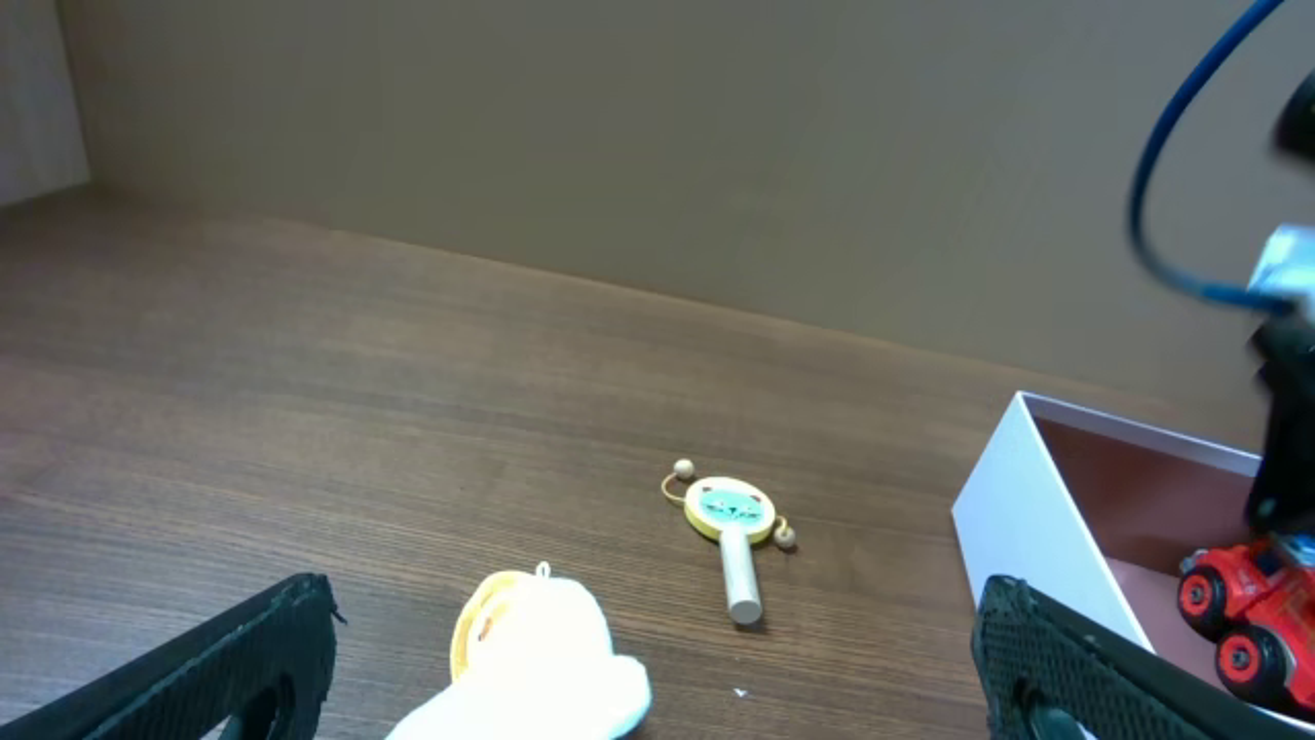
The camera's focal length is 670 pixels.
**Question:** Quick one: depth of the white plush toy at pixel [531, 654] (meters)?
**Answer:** 0.211

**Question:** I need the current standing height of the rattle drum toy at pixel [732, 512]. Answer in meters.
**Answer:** 0.017

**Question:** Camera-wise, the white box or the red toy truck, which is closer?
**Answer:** red toy truck

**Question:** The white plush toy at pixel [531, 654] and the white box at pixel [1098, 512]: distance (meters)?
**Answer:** 0.344

